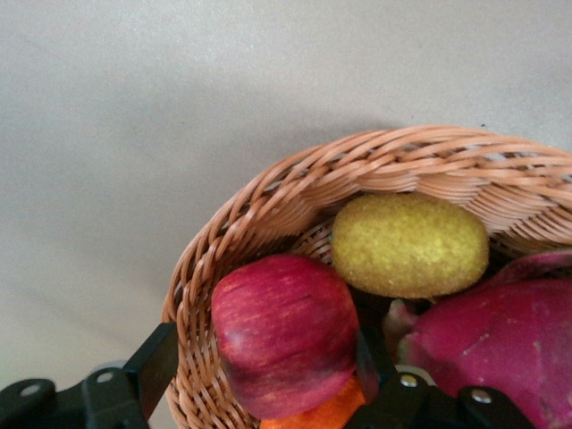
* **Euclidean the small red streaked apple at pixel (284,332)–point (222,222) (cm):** 5
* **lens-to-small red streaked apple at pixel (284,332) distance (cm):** 14
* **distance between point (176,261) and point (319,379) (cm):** 14
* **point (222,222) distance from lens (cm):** 16
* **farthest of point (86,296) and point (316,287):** point (86,296)
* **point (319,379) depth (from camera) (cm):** 14
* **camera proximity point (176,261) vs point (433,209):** point (433,209)
